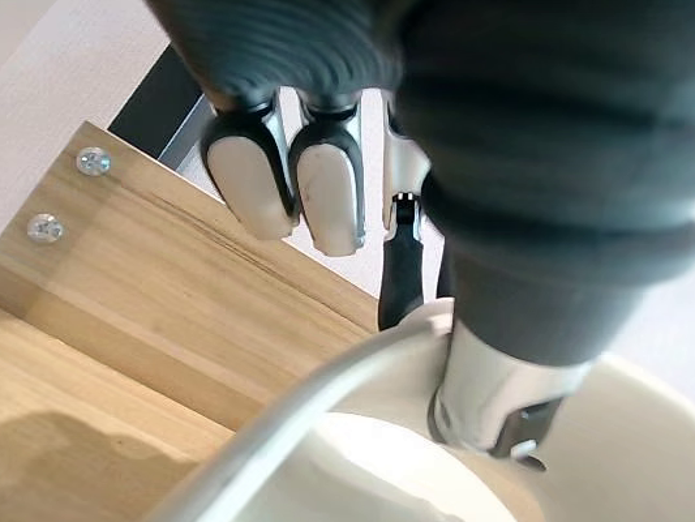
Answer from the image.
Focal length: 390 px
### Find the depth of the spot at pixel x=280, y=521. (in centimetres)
Looks like 9.7 centimetres.

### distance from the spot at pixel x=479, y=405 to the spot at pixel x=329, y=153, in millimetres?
approx 62 millimetres

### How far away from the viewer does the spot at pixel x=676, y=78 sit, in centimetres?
The camera is 4.1 centimetres from the spot at pixel x=676, y=78.

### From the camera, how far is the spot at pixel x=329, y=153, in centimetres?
That's 9.0 centimetres.

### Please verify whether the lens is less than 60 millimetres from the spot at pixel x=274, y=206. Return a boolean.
false

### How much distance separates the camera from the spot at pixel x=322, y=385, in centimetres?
I'd say 7.7 centimetres.

